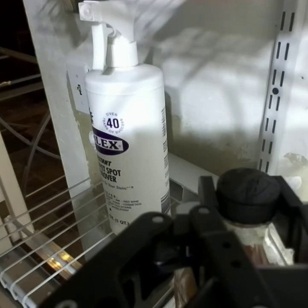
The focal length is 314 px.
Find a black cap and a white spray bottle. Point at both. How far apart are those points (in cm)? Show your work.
Black cap: pixel (248, 201), depth ~ 14.8 cm
White spray bottle: pixel (131, 150), depth ~ 31.7 cm
Difference in the image plane ~ 9.0 cm
Depth difference = 31.7 - 14.8 = 16.9 cm
Straight-line distance = sqrt(difference in the image plane**2 + depth difference**2) = sqrt(9.0**2 + 16.9**2) = 19.1 cm
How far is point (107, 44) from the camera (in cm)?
28.1
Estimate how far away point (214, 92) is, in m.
0.448
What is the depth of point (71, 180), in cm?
88.0
